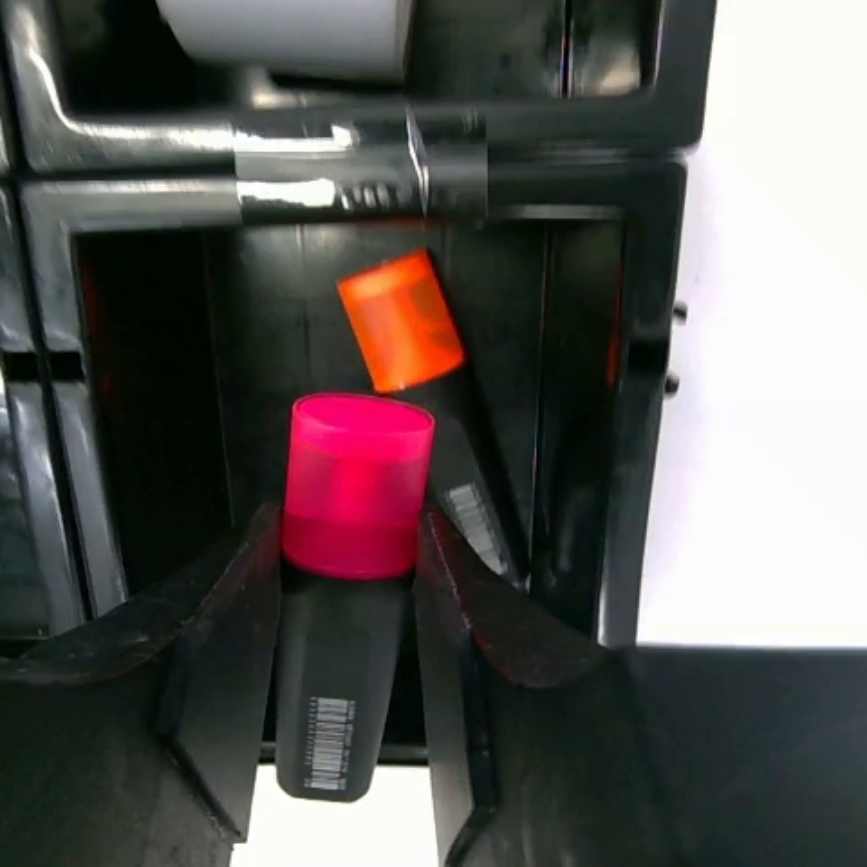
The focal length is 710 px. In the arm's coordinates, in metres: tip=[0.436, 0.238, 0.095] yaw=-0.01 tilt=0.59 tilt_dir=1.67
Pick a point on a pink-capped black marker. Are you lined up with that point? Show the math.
Pink-capped black marker: pixel (356, 488)
Spot straight below the gripper: (347, 519)
Offset right in the image ~ 0.004 m
Offset up in the image ~ 0.012 m
Image right, in the arm's axes = (cos(yaw), sin(yaw)) = (cos(-0.01), sin(-0.01)) = (1.000, -0.010)
Image up, in the arm's axes = (-sin(yaw), cos(yaw)) = (0.010, 1.000)
Move = offset right * image right + offset up * image up = 0.004 * (1.000, -0.010) + 0.012 * (0.010, 1.000) = (0.004, 0.012) m
Goal = tip + move = (0.436, 0.238) + (0.004, 0.012) = (0.440, 0.250) m
Distance to move = sqrt(0.004**2 + 0.012**2) = 0.013 m
Lined up (within 0.02 m)? 0.013 < 0.02, so yes
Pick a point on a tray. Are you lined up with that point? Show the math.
Tray: pixel (55, 163)
Spot straight below the gripper: (347, 519)
Offset right in the image ~ -0.051 m
Offset up in the image ~ 0.070 m
Image right, in the arm's axes = (cos(yaw), sin(yaw)) = (cos(-0.01), sin(-0.01)) = (1.000, -0.010)
Image up, in the arm's axes = (-sin(yaw), cos(yaw)) = (0.010, 1.000)
Move = offset right * image right + offset up * image up = -0.051 * (1.000, -0.010) + 0.070 * (0.010, 1.000) = (-0.050, 0.071) m
Goal = tip + move = (0.436, 0.238) + (-0.050, 0.071) = (0.386, 0.309) m
Distance to move = sqrt((-0.050)**2 + 0.071**2) = 0.087 m
Lined up (within 0.02 m)? 0.087 >= 0.02, so no
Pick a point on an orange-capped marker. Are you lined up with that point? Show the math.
Orange-capped marker: pixel (405, 322)
Spot straight below the gripper: (347, 519)
Offset right in the image ~ 0.010 m
Offset up in the image ~ 0.034 m
Image right, in the arm's axes = (cos(yaw), sin(yaw)) = (cos(-0.01), sin(-0.01)) = (1.000, -0.010)
Image up, in the arm's axes = (-sin(yaw), cos(yaw)) = (0.010, 1.000)
Move = offset right * image right + offset up * image up = 0.010 * (1.000, -0.010) + 0.034 * (0.010, 1.000) = (0.010, 0.034) m
Goal = tip + move = (0.436, 0.238) + (0.010, 0.034) = (0.446, 0.272) m
Distance to move = sqrt(0.010**2 + 0.034**2) = 0.035 m
Lined up (within 0.02 m)? 0.035 >= 0.02, so no
